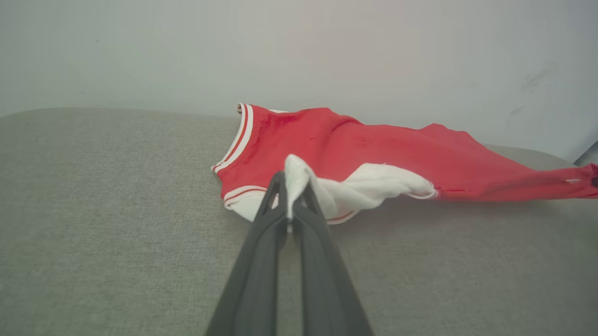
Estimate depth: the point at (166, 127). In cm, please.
~31.3 cm

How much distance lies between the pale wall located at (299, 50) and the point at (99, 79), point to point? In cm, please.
~41.8 cm

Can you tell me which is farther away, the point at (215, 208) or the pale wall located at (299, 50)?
The pale wall located at (299, 50)

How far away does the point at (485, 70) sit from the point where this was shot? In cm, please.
~54.6 cm

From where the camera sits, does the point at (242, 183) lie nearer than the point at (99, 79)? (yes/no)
Yes

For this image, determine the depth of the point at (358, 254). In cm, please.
~20.1 cm

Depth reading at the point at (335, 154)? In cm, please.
~30.0 cm

